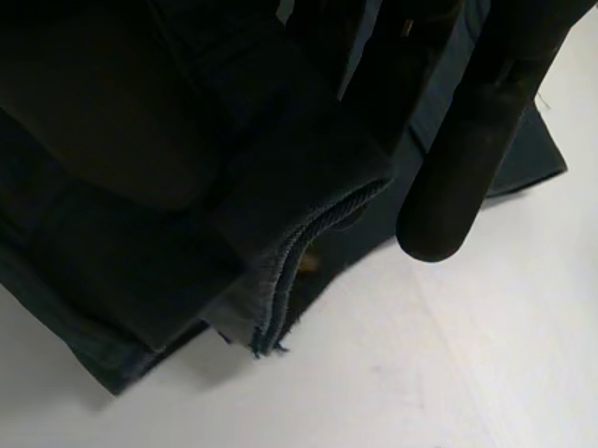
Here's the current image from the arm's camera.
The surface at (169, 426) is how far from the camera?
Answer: About 16.8 centimetres
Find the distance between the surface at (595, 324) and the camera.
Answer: About 36.6 centimetres
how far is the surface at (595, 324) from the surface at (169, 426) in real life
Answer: About 29.6 centimetres
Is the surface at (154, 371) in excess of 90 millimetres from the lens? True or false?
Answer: True
